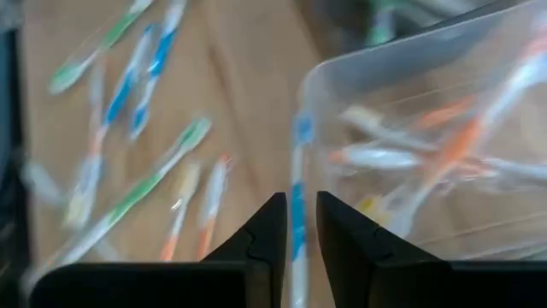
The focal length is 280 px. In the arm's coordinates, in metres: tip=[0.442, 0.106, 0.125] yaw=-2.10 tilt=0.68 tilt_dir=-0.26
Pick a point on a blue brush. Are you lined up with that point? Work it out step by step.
Blue brush: at (297, 154)
Spot straight below the gripper: (324, 220)
Gap right in the picture ≈ -0.021 m
Gap up in the picture ≈ 0.057 m
Picture right, in the arm's axes = (cos(yaw), sin(yaw)) = (cos(-2.10), sin(-2.10)) = (-0.505, -0.863)
Picture up, in the arm's axes = (-sin(yaw), cos(yaw)) = (0.863, -0.505)
Move = gap right * picture right + gap up * picture up = -0.021 * (-0.505, -0.863) + 0.057 * (0.863, -0.505) = (0.060, -0.011) m
Target = tip + move = (0.442, 0.106) + (0.060, -0.011) = (0.502, 0.095) m
Distance to move = sqrt(0.060^2 + (-0.011)^2) = 0.061 m
Lined up (within 0.02 m)? 0.061 >= 0.02, so no
